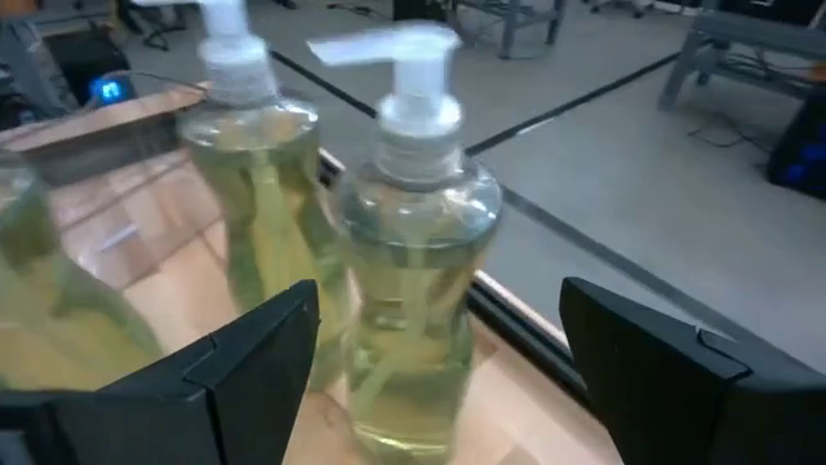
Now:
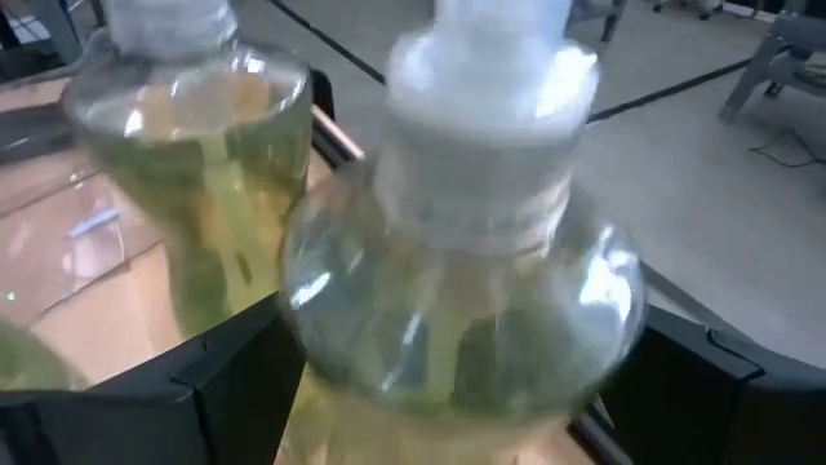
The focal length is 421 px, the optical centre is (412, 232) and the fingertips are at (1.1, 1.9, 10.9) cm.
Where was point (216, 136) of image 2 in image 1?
[261, 149]
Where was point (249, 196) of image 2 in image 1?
[279, 186]
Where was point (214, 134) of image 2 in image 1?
[260, 148]
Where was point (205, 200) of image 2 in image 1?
[252, 189]
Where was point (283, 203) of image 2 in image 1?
[297, 192]
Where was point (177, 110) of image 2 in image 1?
[241, 134]
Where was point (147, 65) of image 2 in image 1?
[225, 109]
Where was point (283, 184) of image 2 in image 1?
[300, 181]
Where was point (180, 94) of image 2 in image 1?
[243, 125]
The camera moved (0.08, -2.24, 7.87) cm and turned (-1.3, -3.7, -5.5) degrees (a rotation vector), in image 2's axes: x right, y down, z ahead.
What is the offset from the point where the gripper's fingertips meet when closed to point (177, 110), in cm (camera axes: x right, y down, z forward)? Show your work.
Same point in image 1: (241, 134)
Lens distortion: small
Without the rotation = (241, 134) rotated by (1.3, 3.7, 5.5) degrees = (281, 112)
Parallax in x = 281 - 177 = 104 px
Pixels from centre = 281 - 412 = -131 px
Depth = (focal length × move right - pixels from centre × move ahead) / parallax = (421 × 0.08 - (-131) × 7.87) / 104 = (33.68 - (-1030.97)) / 104 = 1064.65 / 104 = 10.2 cm
Right of the camera = (x - centre x) × depth / focal length = (177 - 412) × 10.2 / 421 = -5.7 cm
Down from the camera = (y - centre y) × depth / focal length = (110 - 232) × 10.2 / 421 = -3.0 cm
Offset = (right, down, depth) - fingertips = (-5.7, -3.0, 10.2) - (1.1, 1.9, 10.9) = (-6.8, -4.9, -0.7) cm
If I closed now, would that point be between the fingertips? no
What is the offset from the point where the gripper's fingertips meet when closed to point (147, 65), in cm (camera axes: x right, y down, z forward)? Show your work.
Same point in image 1: (225, 109)
Lens distortion: small
Without the rotation = (225, 109) rotated by (1.3, 3.7, 5.5) degrees = (268, 86)
Parallax in x = 268 - 147 = 121 px
Pixels from centre = 268 - 412 = -144 px
Depth = (focal length × move right - pixels from centre × move ahead) / parallax = (421 × 0.08 - (-144) × 7.87) / 121 = (33.68 - (-1133.28)) / 121 = 1166.96 / 121 = 9.6 cm
Right of the camera = (x - centre x) × depth / focal length = (147 - 412) × 9.6 / 421 = -6.0 cm
Down from the camera = (y - centre y) × depth / focal length = (65 - 232) × 9.6 / 421 = -3.8 cm
Offset = (right, down, depth) - fingertips = (-6.0, -3.8, 9.6) - (1.1, 1.9, 10.9) = (-7.1, -5.7, -1.3) cm
If I closed now, would that point be between the fingertips? no
